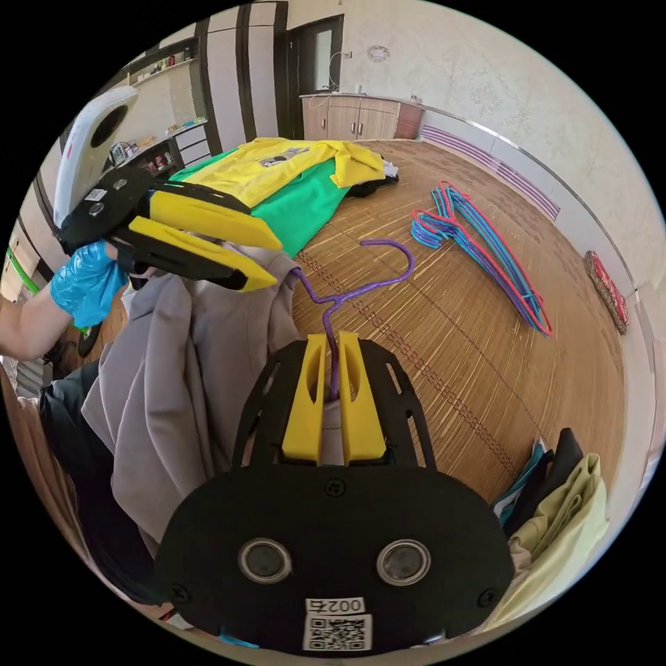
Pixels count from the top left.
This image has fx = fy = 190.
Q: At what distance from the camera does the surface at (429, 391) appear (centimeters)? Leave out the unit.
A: 22.7
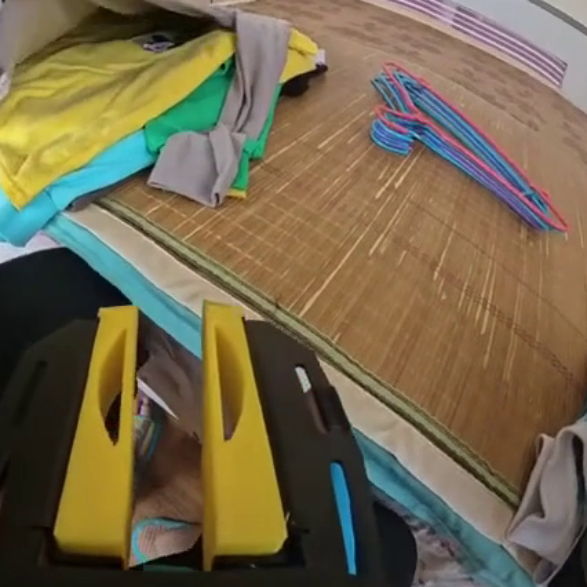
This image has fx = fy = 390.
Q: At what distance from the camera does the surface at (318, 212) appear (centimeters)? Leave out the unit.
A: 47.5
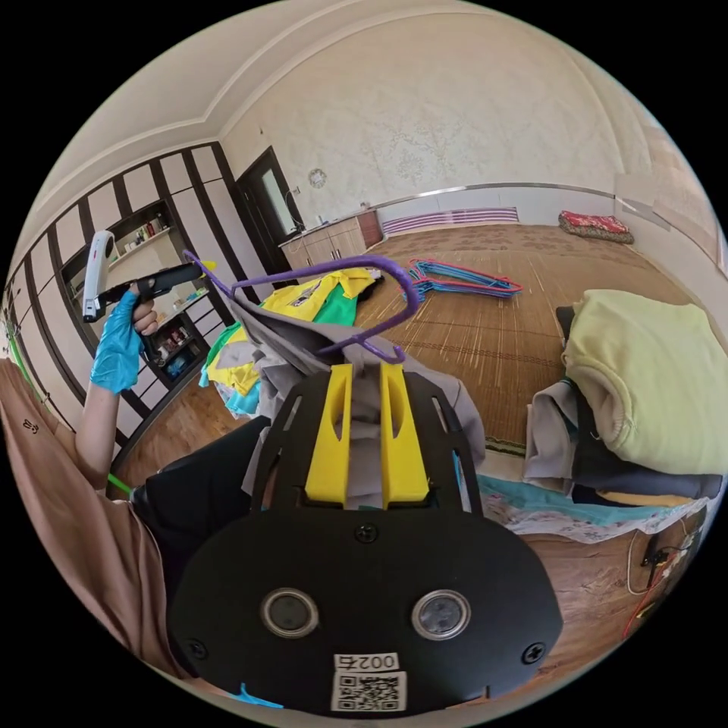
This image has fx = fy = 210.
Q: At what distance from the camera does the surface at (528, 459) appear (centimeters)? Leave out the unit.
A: 20.4
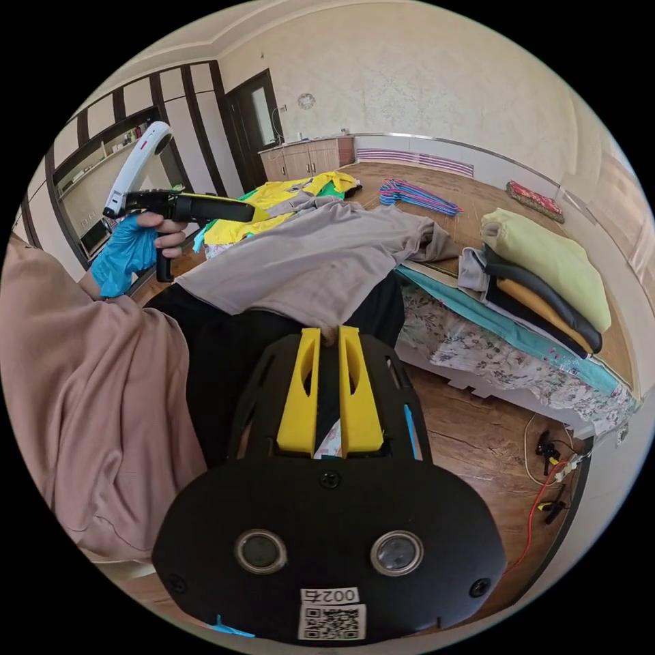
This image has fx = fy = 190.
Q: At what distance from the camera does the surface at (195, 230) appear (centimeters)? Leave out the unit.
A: 246.4
